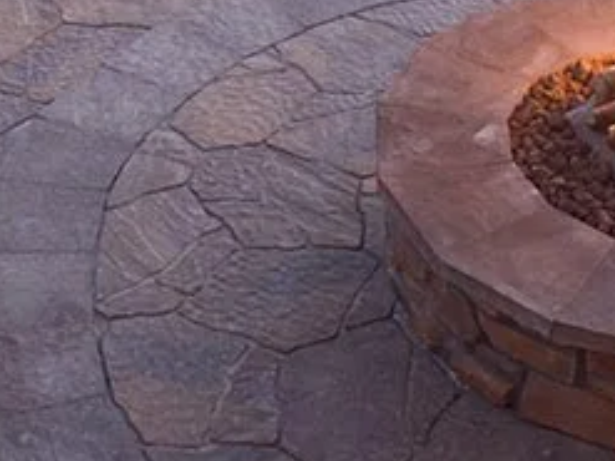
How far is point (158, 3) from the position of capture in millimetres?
6786

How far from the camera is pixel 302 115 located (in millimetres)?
5991

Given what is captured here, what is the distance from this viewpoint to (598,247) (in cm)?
464

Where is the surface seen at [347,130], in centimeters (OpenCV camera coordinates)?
(14, -36, 593)

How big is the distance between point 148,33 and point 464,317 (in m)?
2.24

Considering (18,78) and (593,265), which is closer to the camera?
(593,265)

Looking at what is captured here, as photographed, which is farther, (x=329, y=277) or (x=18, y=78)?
(x=18, y=78)

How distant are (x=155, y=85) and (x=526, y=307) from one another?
2185 mm

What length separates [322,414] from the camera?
15.9 feet

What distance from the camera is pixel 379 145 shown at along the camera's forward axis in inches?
198

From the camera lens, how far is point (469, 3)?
6.63m

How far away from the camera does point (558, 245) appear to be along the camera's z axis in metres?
4.64

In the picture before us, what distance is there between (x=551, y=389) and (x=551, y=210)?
520 millimetres

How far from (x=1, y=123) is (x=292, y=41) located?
117 cm

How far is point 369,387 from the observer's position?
16.1ft

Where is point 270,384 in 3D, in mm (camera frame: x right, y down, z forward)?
(-115, 468, 4930)

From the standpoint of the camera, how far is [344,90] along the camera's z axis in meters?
6.12

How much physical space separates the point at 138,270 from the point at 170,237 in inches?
7.4

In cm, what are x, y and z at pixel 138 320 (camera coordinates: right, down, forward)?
(-54, 29, 515)

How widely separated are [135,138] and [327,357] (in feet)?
4.30
